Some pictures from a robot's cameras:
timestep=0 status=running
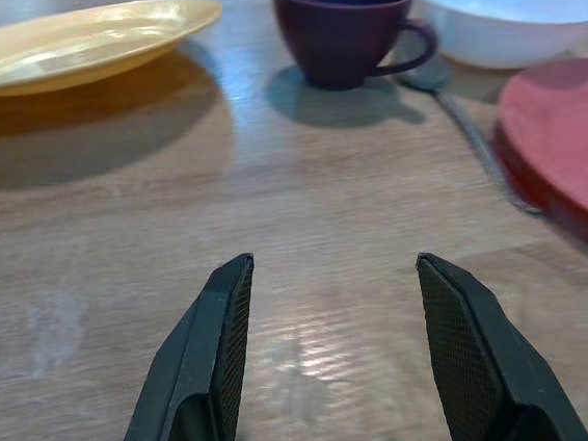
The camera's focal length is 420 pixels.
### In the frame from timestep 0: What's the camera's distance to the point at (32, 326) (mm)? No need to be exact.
160 millimeters, roughly.

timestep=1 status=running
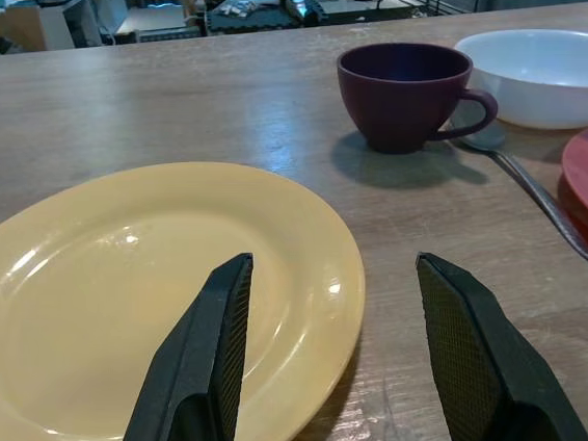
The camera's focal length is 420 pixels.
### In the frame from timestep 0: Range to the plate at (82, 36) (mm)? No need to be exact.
It's roughly 338 millimeters from the lens.

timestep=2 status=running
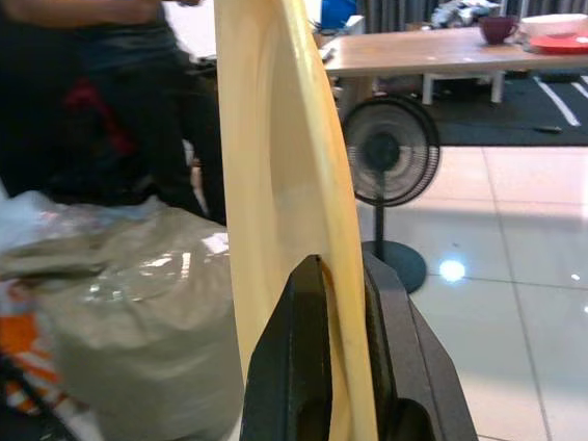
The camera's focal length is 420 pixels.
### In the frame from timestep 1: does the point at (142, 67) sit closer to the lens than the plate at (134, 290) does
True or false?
false

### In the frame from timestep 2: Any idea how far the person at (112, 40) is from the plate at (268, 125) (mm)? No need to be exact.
1044 millimeters

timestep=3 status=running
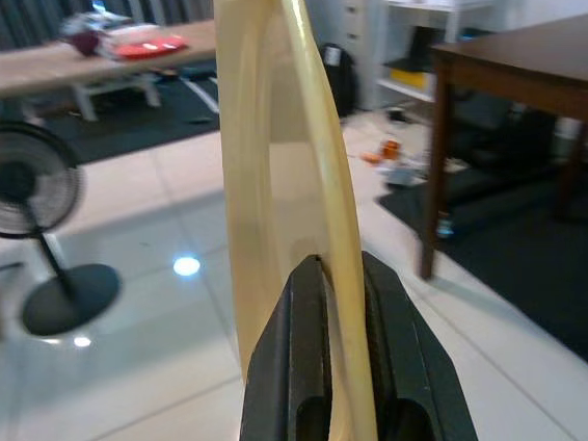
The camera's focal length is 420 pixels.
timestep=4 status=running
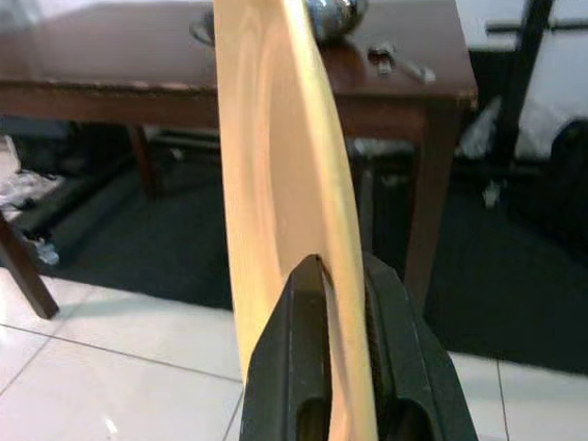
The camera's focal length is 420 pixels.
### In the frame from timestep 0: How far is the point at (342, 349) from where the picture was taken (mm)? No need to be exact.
I'd estimate 159 millimeters.

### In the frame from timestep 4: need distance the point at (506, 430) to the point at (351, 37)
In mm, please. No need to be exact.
808 millimeters

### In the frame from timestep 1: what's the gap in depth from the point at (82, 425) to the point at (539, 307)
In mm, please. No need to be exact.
45 millimeters farther.

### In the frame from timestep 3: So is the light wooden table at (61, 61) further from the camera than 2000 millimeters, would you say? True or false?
false

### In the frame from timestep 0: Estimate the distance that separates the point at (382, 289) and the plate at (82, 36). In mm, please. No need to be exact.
Approximately 319 millimeters.

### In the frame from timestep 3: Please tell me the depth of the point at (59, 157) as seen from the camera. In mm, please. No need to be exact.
Maybe 1140 millimeters.

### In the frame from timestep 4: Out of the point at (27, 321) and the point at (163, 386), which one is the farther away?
The point at (27, 321) is further.

